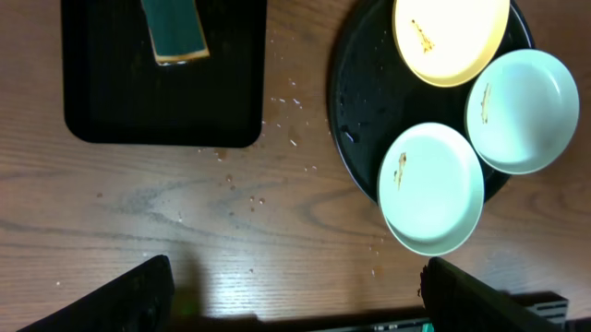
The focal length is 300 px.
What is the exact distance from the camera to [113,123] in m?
0.320

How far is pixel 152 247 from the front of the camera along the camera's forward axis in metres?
0.349

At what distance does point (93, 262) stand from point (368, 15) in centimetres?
44.4

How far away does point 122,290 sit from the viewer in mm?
70

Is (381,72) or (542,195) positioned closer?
(381,72)

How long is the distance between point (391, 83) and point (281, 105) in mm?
158

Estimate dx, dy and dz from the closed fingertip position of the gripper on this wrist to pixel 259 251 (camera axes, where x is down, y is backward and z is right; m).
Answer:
(0.076, -0.294, -0.049)

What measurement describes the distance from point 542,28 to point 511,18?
0.084 m

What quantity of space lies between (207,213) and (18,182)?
0.190 m

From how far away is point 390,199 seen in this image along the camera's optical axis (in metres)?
0.424

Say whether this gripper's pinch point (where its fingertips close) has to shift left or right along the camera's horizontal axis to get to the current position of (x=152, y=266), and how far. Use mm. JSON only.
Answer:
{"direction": "left", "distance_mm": 40}

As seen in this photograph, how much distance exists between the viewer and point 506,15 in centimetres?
41.3

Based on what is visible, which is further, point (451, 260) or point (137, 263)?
point (451, 260)

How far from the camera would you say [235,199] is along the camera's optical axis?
371 mm

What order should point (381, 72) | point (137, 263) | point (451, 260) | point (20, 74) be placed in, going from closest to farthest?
point (20, 74) < point (137, 263) < point (381, 72) < point (451, 260)

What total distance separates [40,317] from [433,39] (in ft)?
1.929

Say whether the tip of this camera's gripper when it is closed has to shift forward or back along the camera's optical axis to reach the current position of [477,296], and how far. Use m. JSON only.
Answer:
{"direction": "back", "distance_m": 0.027}

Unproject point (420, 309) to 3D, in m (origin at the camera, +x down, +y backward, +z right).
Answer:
(0.231, -0.481, 0.199)

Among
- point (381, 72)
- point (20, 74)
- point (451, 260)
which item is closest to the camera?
point (20, 74)

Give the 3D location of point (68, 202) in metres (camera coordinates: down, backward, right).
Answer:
(0.038, -0.318, -0.245)

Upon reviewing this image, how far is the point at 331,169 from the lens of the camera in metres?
0.404

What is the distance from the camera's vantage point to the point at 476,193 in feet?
1.471

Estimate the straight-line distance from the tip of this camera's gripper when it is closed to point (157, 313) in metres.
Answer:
0.042

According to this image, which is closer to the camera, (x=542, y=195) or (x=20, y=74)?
(x=20, y=74)

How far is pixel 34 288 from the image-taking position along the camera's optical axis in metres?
0.319

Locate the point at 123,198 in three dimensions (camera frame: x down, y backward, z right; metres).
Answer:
(0.036, -0.333, -0.195)

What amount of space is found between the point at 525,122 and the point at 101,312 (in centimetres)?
58.2
